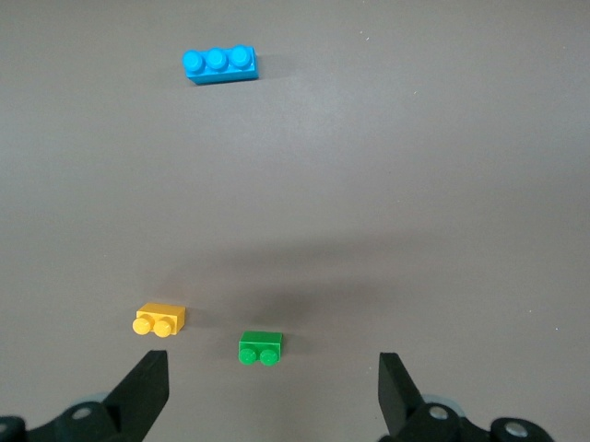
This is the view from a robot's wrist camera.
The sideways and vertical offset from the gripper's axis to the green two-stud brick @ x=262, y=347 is 4.4 centimeters left and 15.5 centimeters down.
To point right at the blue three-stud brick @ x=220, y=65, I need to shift 9.2 centimeters left and 24.4 centimeters up.
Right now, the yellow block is 42.2 centimeters from the gripper tips.
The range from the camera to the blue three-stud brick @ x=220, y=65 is 46.7 centimeters.
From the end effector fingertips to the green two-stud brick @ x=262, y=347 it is 39.5 centimeters.
